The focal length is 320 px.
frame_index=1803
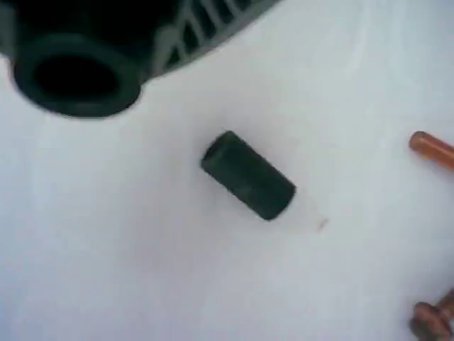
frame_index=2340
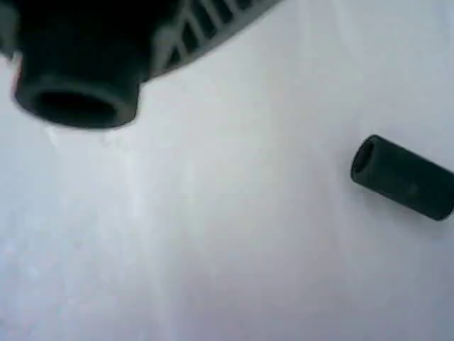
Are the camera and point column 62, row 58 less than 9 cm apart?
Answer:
Yes
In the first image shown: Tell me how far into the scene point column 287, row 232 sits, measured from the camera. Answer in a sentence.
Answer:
Point column 287, row 232 lies at roughly 24.8 cm from the camera.
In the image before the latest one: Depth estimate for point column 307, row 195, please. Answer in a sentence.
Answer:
As far as I can tell, point column 307, row 195 is 24.6 cm from the camera.
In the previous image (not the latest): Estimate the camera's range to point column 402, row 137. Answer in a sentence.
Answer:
In camera coordinates, point column 402, row 137 has a depth of 23.5 cm.
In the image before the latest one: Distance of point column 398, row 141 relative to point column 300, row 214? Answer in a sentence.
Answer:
Point column 300, row 214 and point column 398, row 141 sit about 9.0 cm from each other.
